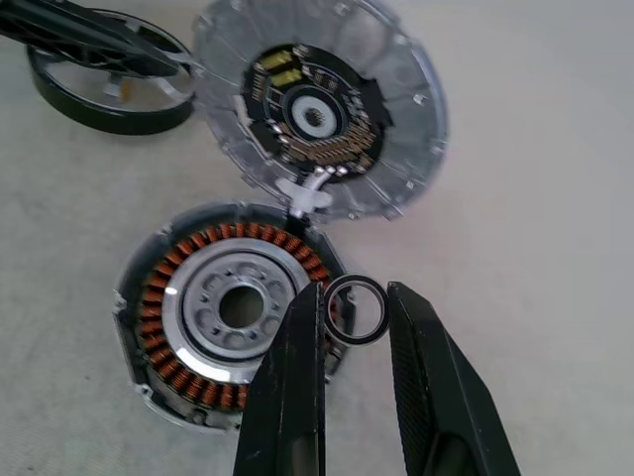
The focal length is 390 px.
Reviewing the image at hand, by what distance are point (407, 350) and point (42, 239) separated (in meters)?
0.156

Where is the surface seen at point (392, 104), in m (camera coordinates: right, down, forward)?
(0.022, -0.037, 0.107)

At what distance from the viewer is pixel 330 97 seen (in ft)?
0.380

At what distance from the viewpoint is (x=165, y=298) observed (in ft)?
0.441

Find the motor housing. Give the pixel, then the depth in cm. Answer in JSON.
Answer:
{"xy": [233, 313], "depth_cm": 14.2}

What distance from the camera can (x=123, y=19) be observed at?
198 mm

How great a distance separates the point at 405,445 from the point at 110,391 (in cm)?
10.7

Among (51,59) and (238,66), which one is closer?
(238,66)

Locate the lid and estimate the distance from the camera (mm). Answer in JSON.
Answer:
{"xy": [317, 110], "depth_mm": 120}

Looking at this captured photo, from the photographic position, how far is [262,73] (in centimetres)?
11.7

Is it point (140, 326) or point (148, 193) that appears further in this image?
point (148, 193)

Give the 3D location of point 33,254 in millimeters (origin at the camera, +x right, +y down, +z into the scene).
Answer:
(-112, 7, 156)

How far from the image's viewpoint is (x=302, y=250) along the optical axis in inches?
5.87

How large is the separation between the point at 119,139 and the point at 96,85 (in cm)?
3.7

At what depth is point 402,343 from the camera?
0.081 metres

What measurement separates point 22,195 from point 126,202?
0.144 ft

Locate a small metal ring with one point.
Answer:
(355,309)

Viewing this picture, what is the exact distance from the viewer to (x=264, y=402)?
0.064 metres

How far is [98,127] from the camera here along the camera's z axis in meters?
0.184

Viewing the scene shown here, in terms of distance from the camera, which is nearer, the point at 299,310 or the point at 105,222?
the point at 299,310
